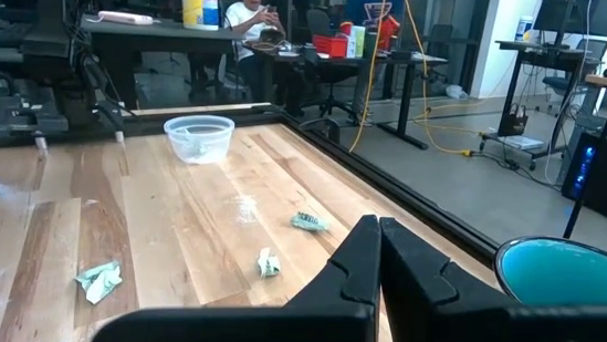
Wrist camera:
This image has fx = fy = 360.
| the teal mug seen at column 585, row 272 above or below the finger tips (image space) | below |
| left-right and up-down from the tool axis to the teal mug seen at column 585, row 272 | right 15.0 centimeters, down 9.7 centimeters |
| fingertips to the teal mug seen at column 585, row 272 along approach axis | 10.6 centimeters |
